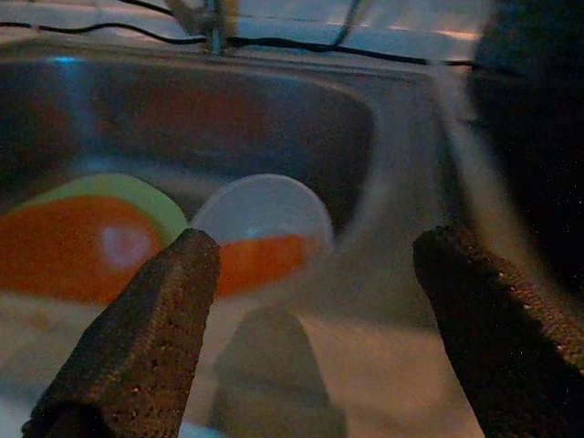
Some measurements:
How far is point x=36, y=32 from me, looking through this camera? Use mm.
538 millimeters
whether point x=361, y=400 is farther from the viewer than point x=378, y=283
No
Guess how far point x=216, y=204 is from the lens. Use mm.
395 millimeters
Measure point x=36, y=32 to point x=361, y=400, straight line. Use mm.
673 millimeters
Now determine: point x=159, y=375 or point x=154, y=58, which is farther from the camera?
Point x=154, y=58
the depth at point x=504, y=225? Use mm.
179 millimeters
